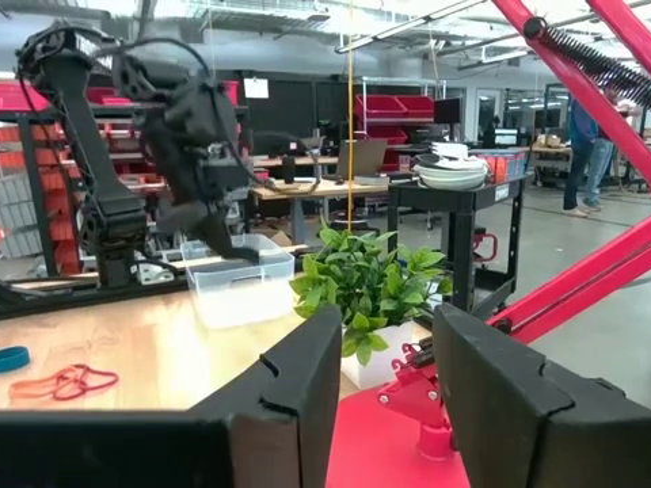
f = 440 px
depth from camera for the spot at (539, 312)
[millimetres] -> About 245 mm from the camera.
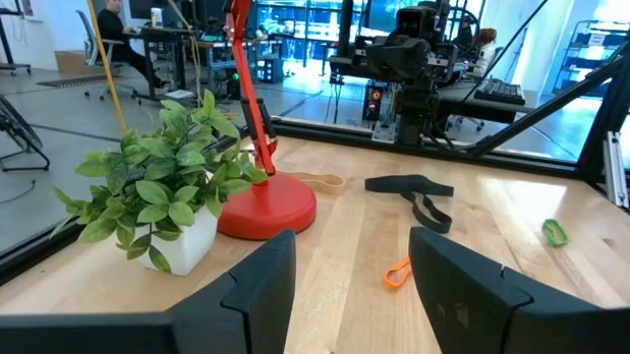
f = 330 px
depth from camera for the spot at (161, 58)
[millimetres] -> About 4675 mm from the camera.
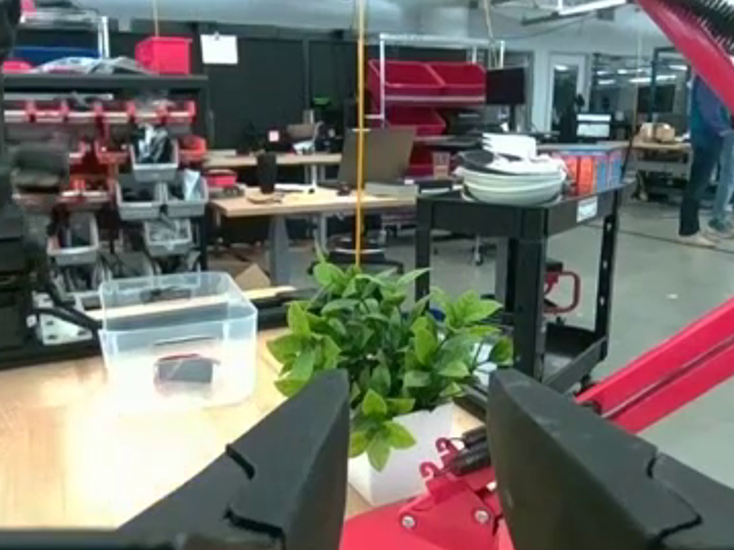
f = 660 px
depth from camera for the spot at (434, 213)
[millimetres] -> About 2032 mm from the camera.
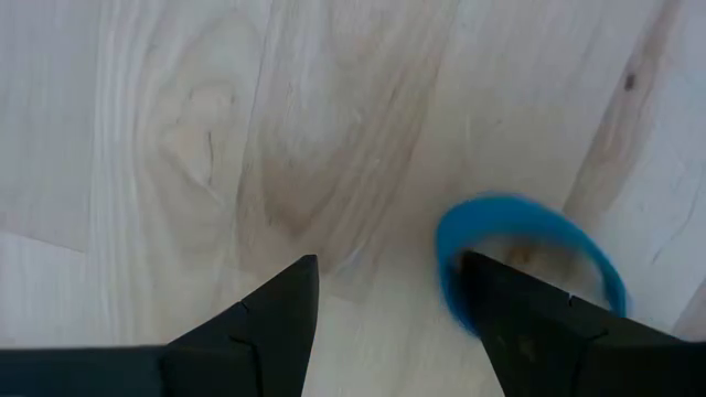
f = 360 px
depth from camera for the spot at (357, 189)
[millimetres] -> About 110 mm from the camera.
